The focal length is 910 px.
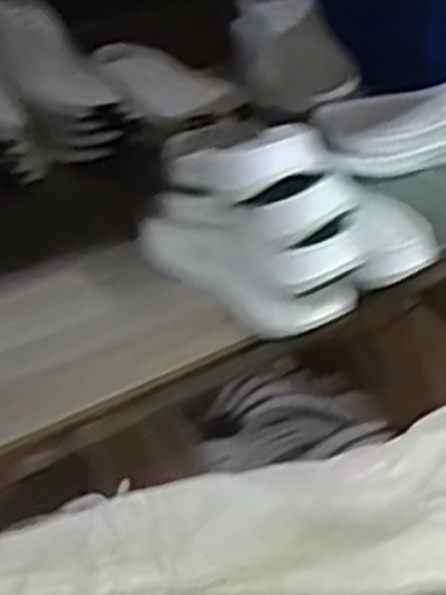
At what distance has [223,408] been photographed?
153.0 centimetres

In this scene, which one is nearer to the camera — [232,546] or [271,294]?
[232,546]

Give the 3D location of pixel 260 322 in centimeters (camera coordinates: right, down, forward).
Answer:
(3.4, 2.1, 80.7)

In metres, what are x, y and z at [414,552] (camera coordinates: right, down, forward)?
(0.117, 0.155, 0.564)

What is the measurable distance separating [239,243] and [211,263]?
61 millimetres

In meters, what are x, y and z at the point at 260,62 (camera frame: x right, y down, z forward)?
(0.052, -0.327, 1.239)

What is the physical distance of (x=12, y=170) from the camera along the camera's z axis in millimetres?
1033

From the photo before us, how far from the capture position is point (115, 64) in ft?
4.212

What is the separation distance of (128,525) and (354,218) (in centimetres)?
38.0

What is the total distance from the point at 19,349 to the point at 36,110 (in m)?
0.347

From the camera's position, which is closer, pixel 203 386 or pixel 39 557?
pixel 39 557

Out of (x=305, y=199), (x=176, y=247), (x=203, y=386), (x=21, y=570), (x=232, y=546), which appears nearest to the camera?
(x=21, y=570)

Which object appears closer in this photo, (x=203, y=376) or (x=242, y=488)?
(x=242, y=488)

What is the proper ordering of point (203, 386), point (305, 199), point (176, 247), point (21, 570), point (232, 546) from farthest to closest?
point (176, 247) → point (203, 386) → point (305, 199) → point (232, 546) → point (21, 570)

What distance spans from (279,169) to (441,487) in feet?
0.933

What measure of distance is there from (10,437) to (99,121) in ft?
1.546

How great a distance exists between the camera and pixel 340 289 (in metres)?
0.779

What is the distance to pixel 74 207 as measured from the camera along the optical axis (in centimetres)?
103.0

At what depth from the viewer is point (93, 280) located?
0.916m

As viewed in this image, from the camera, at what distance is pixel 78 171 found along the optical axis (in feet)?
3.586

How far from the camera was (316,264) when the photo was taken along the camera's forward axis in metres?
0.744

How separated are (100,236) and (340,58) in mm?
469

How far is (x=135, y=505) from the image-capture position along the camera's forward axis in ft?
1.547
